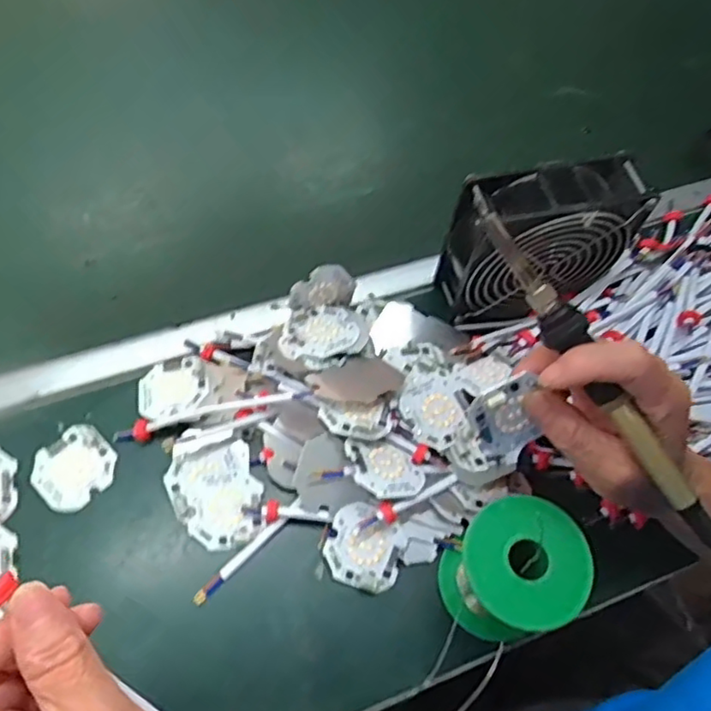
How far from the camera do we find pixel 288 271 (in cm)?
76.3

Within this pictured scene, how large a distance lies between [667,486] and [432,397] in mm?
153

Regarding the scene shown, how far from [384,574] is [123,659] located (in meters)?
0.16

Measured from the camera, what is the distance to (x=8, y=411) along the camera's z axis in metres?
0.42

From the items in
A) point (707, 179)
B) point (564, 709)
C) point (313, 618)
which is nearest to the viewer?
point (313, 618)

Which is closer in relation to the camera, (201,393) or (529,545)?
(529,545)

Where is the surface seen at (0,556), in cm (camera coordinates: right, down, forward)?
(-21.2, 12.0, 38.1)

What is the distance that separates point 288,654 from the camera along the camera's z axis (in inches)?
14.78

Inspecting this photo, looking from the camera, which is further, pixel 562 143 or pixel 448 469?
pixel 562 143

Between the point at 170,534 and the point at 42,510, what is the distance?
0.08 m

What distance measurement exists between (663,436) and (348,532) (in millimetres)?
187

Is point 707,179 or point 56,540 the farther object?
point 707,179

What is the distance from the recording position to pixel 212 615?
37.7 cm

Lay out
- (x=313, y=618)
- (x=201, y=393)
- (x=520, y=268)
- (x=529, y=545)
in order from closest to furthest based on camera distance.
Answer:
(x=520, y=268), (x=529, y=545), (x=313, y=618), (x=201, y=393)

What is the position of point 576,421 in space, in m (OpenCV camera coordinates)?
(0.110, 0.033, 0.318)

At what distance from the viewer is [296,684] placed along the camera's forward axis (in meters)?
0.37

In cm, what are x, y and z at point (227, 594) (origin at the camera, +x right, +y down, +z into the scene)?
(-7.7, 14.3, 38.2)

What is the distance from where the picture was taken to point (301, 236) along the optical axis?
727 millimetres

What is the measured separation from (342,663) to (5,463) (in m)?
0.24

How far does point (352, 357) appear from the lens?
439 millimetres

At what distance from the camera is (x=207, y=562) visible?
0.39 metres

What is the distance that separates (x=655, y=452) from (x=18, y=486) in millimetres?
371

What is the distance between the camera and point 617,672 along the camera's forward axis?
0.51m
